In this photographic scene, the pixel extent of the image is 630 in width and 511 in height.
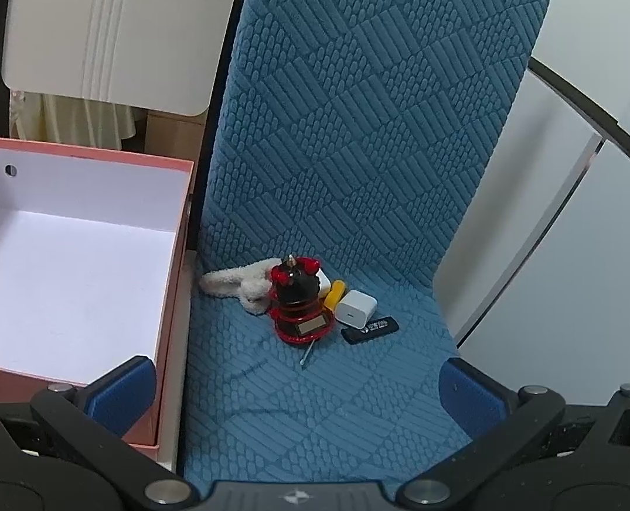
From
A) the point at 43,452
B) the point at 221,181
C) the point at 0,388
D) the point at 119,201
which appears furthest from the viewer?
the point at 119,201

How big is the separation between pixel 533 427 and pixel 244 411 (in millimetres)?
401

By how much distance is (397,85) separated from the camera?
0.490 metres

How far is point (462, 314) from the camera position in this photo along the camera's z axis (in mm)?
766

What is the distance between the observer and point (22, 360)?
38.8cm

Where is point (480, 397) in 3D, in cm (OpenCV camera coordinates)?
(4.7, 3.9, 11.3)

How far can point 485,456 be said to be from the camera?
0.070 m

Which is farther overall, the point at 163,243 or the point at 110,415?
the point at 163,243

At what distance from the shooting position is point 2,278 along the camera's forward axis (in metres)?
0.453

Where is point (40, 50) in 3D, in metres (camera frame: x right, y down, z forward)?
(-0.350, -0.268, 0.441)

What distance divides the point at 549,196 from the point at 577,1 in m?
0.355

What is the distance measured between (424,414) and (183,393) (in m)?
0.284

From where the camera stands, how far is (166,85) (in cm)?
49.4

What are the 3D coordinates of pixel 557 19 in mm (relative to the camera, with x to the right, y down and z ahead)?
(430, -417, 608)

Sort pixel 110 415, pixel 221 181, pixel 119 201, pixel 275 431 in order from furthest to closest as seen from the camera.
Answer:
pixel 119 201 > pixel 221 181 > pixel 275 431 > pixel 110 415

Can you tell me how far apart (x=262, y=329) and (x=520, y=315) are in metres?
0.399

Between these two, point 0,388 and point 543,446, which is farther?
point 0,388

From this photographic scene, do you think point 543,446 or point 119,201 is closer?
point 543,446

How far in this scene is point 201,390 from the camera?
442 millimetres

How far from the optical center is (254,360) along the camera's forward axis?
49.2 cm

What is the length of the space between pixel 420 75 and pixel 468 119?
0.094 m

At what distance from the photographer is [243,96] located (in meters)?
0.456

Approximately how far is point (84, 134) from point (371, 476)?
854 millimetres
